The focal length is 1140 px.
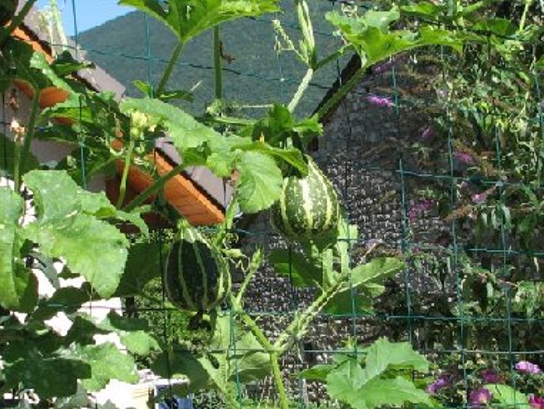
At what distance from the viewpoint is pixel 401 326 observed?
523cm

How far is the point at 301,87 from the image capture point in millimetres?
2310

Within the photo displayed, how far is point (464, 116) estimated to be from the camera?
15.6ft

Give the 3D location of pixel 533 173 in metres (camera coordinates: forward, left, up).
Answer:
(4.40, -0.99, 0.11)

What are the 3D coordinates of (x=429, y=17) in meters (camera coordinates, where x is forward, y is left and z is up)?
(2.54, -0.34, 0.40)

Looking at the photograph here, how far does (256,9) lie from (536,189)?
2644 mm

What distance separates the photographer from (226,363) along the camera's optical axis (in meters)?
2.42

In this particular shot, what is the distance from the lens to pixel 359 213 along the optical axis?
14.8 m

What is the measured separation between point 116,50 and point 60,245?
3.24 feet

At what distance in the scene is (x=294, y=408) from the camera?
2471mm

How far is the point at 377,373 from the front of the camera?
2348mm

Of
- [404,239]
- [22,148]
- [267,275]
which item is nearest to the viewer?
[22,148]

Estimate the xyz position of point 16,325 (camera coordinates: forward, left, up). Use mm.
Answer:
(1916, 436, -205)

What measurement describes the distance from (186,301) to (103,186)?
210cm

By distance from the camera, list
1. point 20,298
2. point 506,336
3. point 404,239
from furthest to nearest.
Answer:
point 506,336 → point 404,239 → point 20,298

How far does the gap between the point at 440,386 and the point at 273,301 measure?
432 inches

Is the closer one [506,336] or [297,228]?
[297,228]

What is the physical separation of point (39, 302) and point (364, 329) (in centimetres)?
485

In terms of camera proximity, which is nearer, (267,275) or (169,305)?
(169,305)

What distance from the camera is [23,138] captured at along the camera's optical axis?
2.08m

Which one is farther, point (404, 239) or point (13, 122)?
point (404, 239)

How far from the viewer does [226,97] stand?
2.40 m

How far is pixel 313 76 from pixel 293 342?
1.86ft
